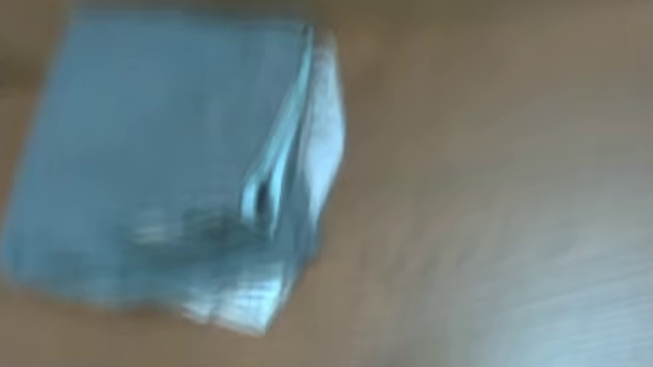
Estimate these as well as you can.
Quick one: point x=137, y=186 nearer the lens than point x=320, y=76? Yep.
How far into the scene is point x=512, y=123, counting from the camera? Reply in plain English. 536 millimeters, roughly.
is point x=163, y=44 closer than 1000 millimeters to the camera Yep.
How far away does point x=489, y=110 sit from the point where this was shot? Reply in plain English. 547 millimeters or so.
Distance of point x=379, y=93 relative to point x=137, y=186? Reply in plain English. Around 256 millimeters, point to point.
